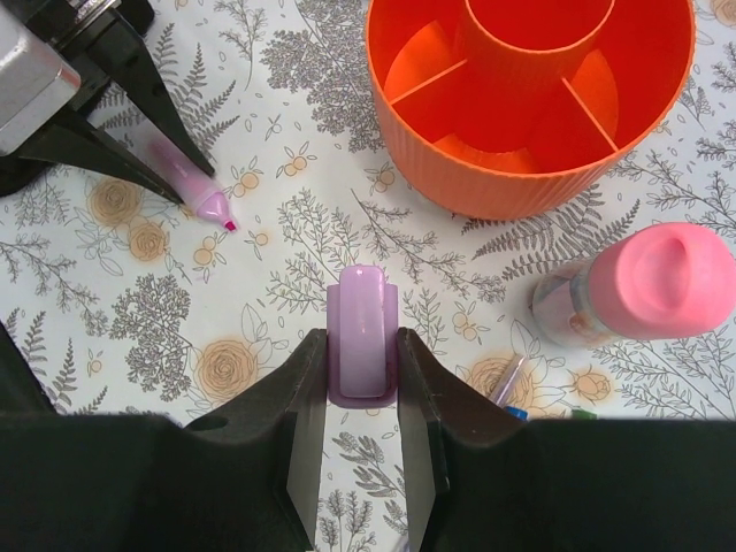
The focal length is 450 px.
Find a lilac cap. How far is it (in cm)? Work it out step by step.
Location: (361, 304)
Opposite edges: (362, 266), (362, 407)
Size in pixels = 407 - 266 = 141 px
Actual size ≈ 4.4 cm
Depth = focal length · actual size / size in pixels = 450 · 4.4 / 141 = 14.0 cm
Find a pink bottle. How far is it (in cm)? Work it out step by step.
Location: (662, 284)
Opposite edges: (629, 238), (639, 339)
Size in pixels = √((639 - 629)² + (339 - 238)²) = 101 px
Actual size ≈ 3.8 cm
Depth = focal length · actual size / size in pixels = 450 · 3.8 / 101 = 16.9 cm
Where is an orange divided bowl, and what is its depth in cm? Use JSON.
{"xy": [512, 100], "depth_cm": 21.5}
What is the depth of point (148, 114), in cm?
24.2
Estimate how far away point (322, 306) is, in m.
0.293
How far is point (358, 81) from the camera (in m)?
0.315
